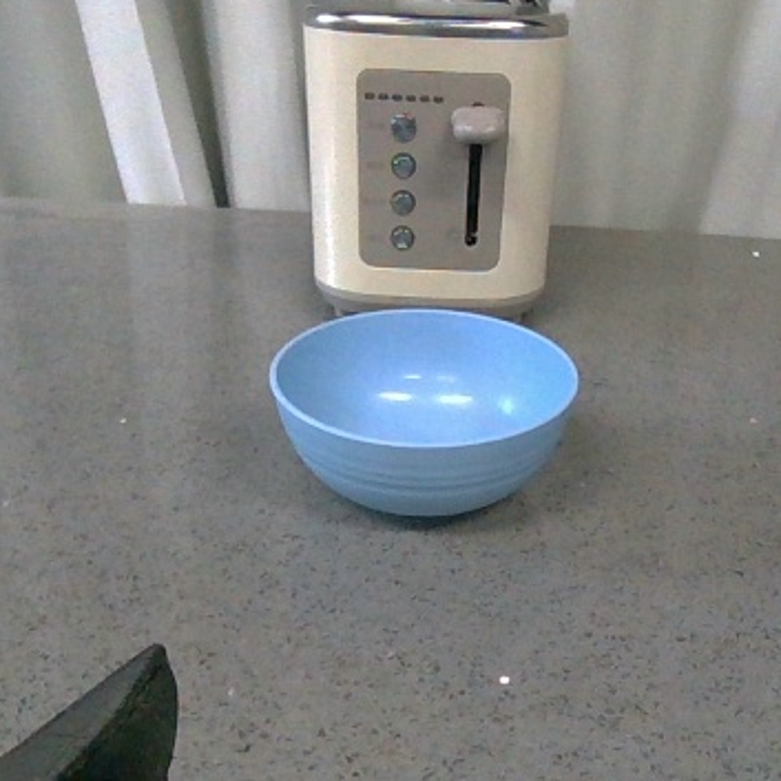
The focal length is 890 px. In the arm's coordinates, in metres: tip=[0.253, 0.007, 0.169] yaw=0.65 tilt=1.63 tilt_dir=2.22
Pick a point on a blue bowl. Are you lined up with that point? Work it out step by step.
Blue bowl: pixel (425, 412)
Where the gripper would land if it went straight down: below the picture
Offset right in the picture ≈ -0.017 m
Offset up in the picture ≈ 0.331 m
Picture right, in the arm's axes = (cos(yaw), sin(yaw)) = (cos(0.65), sin(0.65)) = (0.796, 0.605)
Picture up, in the arm's axes = (-sin(yaw), cos(yaw)) = (-0.605, 0.796)
Move = offset right × picture right + offset up × picture up = -0.017 × (0.796, 0.605) + 0.331 × (-0.605, 0.796) = (-0.214, 0.253) m
Goal = tip + move = (0.253, 0.007) + (-0.214, 0.253) = (0.039, 0.260) m
Length of the move = √((-0.214)² + 0.253²) = 0.331 m
Lined up (within 0.02 m)? 0.331 ≥ 0.02, so no
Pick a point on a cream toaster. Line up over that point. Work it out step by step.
Cream toaster: pixel (434, 149)
Where the gripper would land if it went straight down: below the picture
Offset right in the picture ≈ -0.016 m
Offset up in the picture ≈ 0.448 m
Picture right, in the arm's axes = (cos(yaw), sin(yaw)) = (cos(0.65), sin(0.65)) = (0.796, 0.605)
Picture up, in the arm's axes = (-sin(yaw), cos(yaw)) = (-0.605, 0.796)
Move = offset right × picture right + offset up × picture up = -0.016 × (0.796, 0.605) + 0.448 × (-0.605, 0.796) = (-0.284, 0.347) m
Goal = tip + move = (0.253, 0.007) + (-0.284, 0.347) = (-0.031, 0.354) m
Length of the move = √((-0.284)² + 0.347²) = 0.448 m
Already lined up (within 0.02 m)? 0.448 ≥ 0.02, so no
